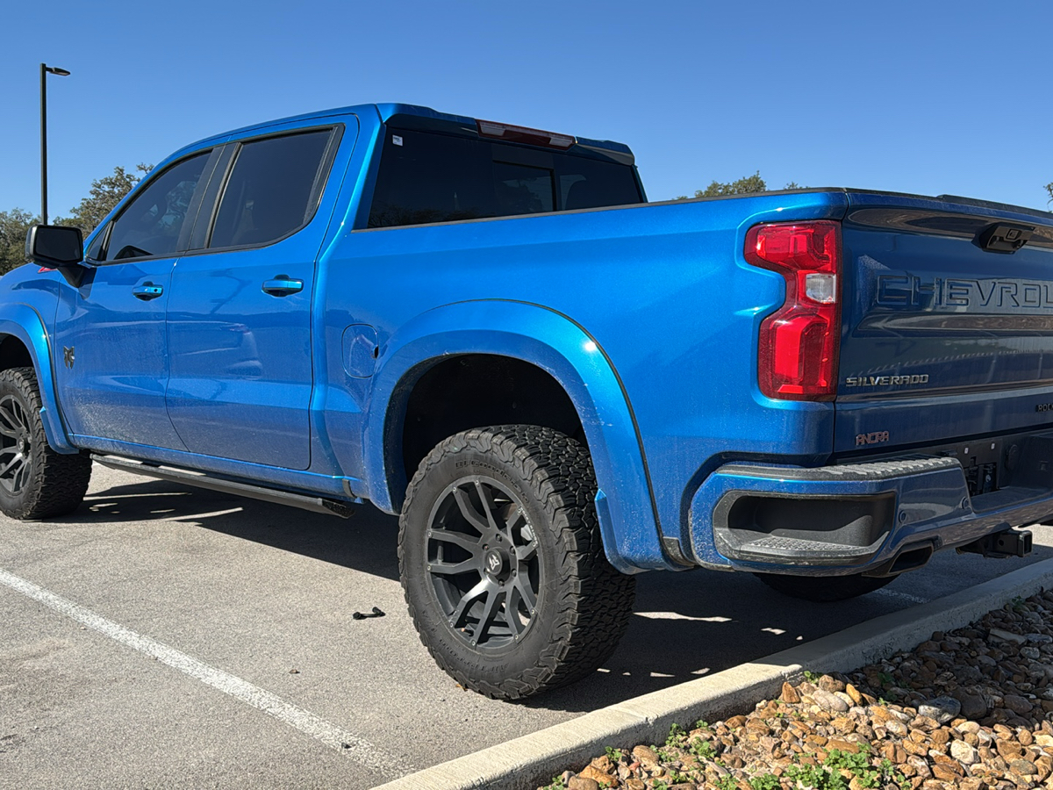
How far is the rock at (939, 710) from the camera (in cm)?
340.2
